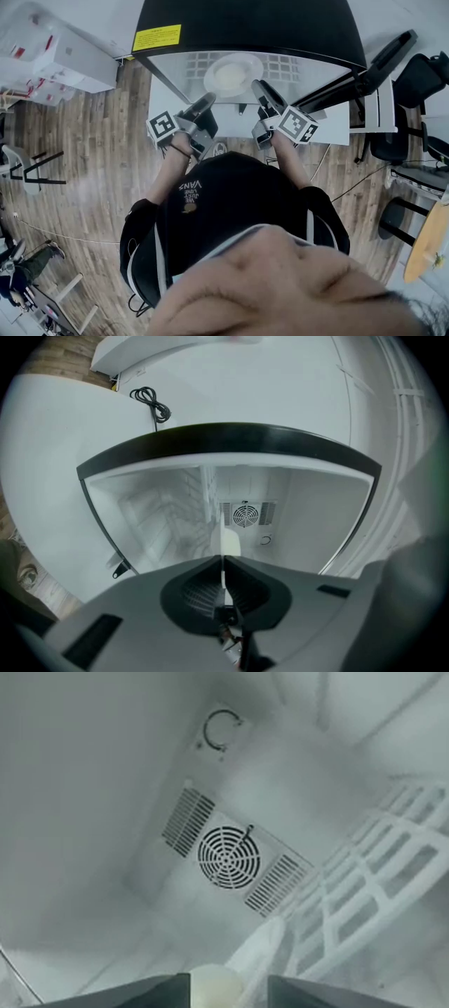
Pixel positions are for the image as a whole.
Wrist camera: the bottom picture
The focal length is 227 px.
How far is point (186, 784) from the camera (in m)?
0.270
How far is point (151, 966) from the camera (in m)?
0.296
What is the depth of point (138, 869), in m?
0.342
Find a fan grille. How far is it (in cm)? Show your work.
Pixel: (228, 851)
Opposite edges: (221, 826), (237, 889)
Apparent size = √((237 − 221)² + (889 − 826)²) = 65 px
Real size ≈ 8.1 cm
Depth = focal length × real size / apparent size = 227 × 8.1 / 65 = 28.3 cm
